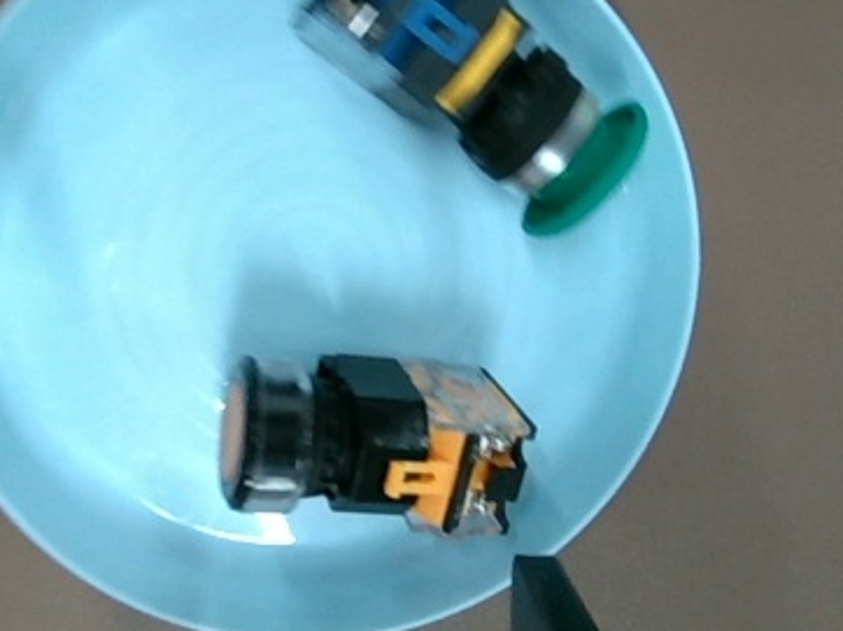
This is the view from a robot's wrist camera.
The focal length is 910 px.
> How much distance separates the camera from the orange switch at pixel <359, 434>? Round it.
Roughly 20 cm.
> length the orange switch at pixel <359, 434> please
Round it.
Roughly 7 cm.
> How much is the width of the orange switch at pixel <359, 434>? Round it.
Roughly 4 cm.
